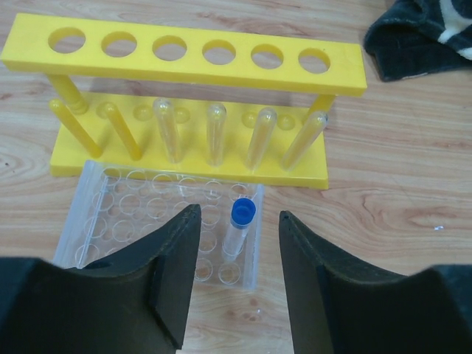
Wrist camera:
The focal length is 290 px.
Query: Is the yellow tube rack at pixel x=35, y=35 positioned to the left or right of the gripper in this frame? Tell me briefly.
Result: Left, as far as I can tell.
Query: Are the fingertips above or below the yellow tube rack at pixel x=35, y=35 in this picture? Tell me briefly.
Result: In the picture, the fingertips are below the yellow tube rack at pixel x=35, y=35.
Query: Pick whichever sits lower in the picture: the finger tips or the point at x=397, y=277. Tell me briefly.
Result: The point at x=397, y=277 is lower in the picture.
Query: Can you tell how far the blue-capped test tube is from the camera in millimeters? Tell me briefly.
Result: The depth is 161 mm.
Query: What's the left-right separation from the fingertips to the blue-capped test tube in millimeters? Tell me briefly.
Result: That's 2 mm to the right.
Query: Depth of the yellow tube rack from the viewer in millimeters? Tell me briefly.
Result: 177 mm, roughly.
